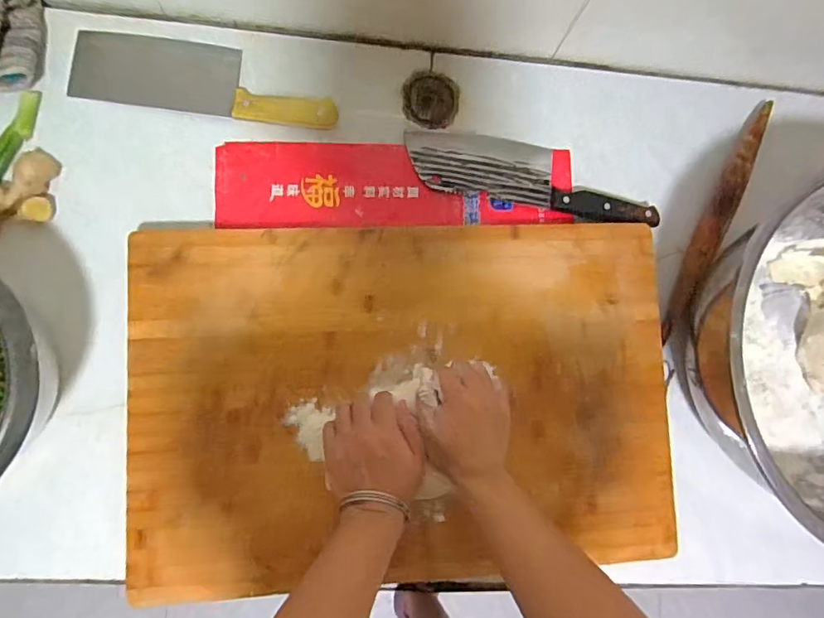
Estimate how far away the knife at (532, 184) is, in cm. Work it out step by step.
Edge pixels: (408, 155), (654, 207)
Physical span parallel to the image plane ≈ 29.1 cm
Apparent span = sqrt((654 - 408)^2 + (207 - 155)^2) = 251 px
Focal length ≈ 500 px
Distance from the camera = focal length * physical span / apparent span = 500 * 29.1 / 251 = 58.0 cm
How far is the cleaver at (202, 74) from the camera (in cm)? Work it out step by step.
Edge pixels: (69, 72), (337, 109)
Physical span parallel to the image plane ≈ 29.9 cm
Apparent span = sqrt((337 - 69)^2 + (109 - 72)^2) = 271 px
Distance from the camera = focal length * physical span / apparent span = 500 * 29.9 / 271 = 55.2 cm
